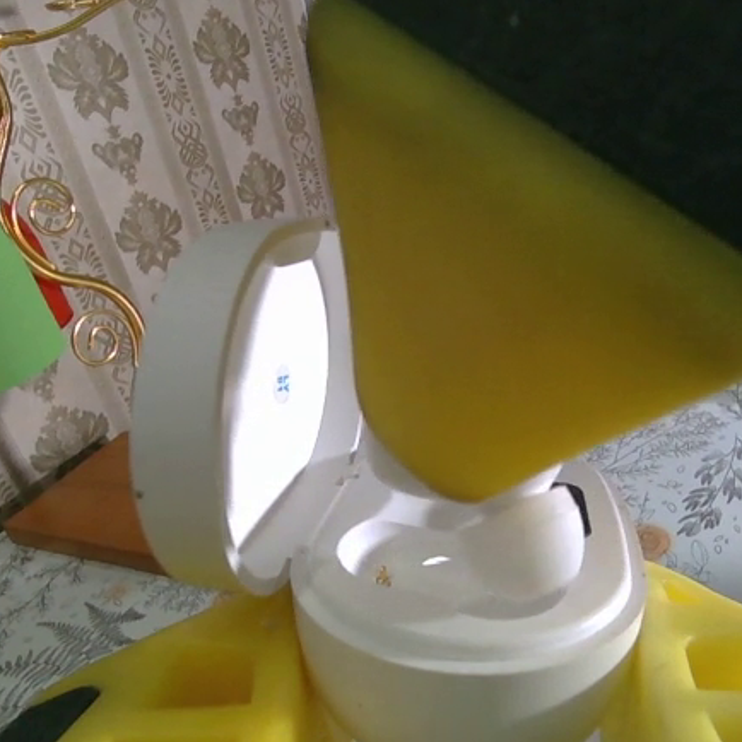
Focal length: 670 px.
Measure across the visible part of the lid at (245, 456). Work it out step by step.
Actual size ≈ 3.6 cm
Opposite edges: (245, 224), (245, 590)
Size in pixels = 590 − 224 = 366 px
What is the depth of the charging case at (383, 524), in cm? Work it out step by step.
Actual size ≈ 5.8 cm
Opposite edges: (152, 309), (597, 722)
Size in pixels = √((597 − 152)² + (722 − 309)²) = 607 px
Depth = focal length × actual size ÷ size in pixels = 670 × 5.8 ÷ 607 = 6.4 cm
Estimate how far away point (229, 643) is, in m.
0.067
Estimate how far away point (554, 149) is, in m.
0.035
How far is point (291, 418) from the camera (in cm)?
9.1
